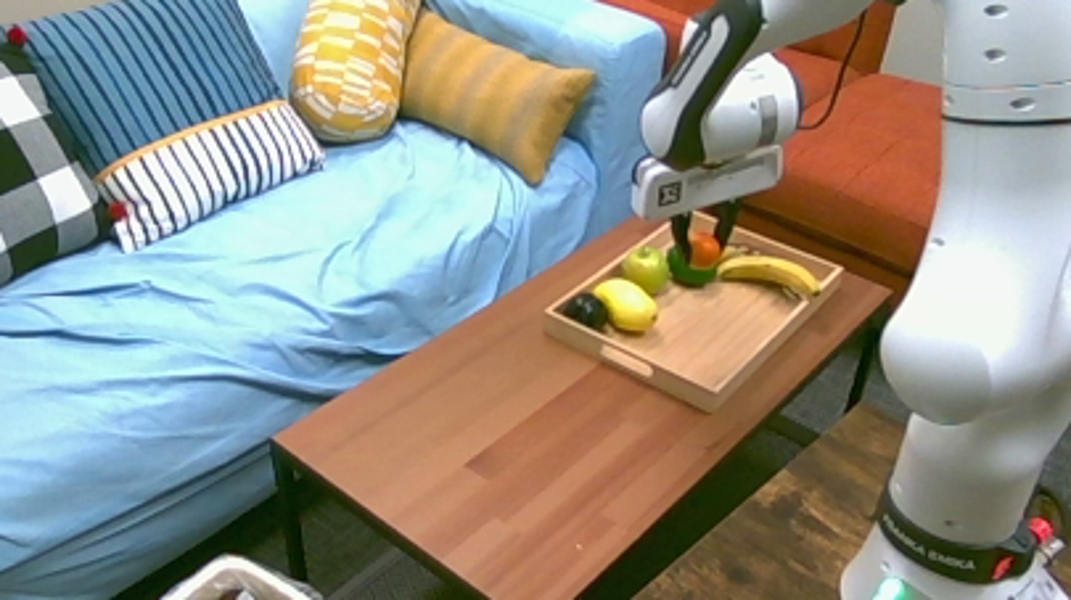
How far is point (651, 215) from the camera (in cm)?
131.3
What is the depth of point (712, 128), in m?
1.111
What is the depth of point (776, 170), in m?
1.339
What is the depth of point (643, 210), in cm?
130.6
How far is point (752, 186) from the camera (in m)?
1.342
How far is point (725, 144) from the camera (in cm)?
113.0
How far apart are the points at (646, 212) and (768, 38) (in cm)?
35.7
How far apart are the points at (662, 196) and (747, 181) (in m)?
0.120
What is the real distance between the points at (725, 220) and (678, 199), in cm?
9.7
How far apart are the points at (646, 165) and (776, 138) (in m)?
0.177
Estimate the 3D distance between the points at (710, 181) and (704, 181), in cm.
0.7
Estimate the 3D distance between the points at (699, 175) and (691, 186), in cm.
1.6
